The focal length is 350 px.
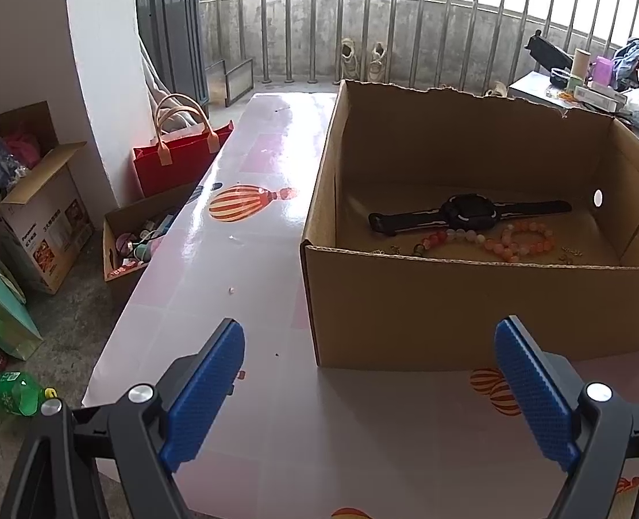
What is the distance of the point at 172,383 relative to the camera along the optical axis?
0.081 meters

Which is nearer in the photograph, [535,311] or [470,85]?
[535,311]

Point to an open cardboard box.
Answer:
(483, 312)

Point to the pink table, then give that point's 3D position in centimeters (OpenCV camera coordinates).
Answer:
(265, 266), at (-4.6, 0.6, 29.5)

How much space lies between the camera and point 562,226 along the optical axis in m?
0.310

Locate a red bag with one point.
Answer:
[179,151]

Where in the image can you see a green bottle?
(12, 392)

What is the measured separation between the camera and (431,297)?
15.9 cm

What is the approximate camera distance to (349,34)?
1690 millimetres

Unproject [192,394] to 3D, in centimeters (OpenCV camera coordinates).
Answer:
(-3.3, 3.4, 8.1)

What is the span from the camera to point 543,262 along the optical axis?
27.7 cm

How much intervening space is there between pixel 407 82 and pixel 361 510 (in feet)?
6.924

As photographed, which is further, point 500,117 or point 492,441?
point 500,117

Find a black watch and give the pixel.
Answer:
[469,212]

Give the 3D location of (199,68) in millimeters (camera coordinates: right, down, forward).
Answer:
(-551, -811, 1316)

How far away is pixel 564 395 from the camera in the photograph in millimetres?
62

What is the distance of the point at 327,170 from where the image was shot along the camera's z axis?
0.201 metres

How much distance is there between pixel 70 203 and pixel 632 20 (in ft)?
9.495

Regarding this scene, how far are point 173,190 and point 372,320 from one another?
0.956 metres

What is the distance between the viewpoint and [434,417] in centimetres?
19.9

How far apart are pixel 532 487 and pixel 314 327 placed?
0.559 feet
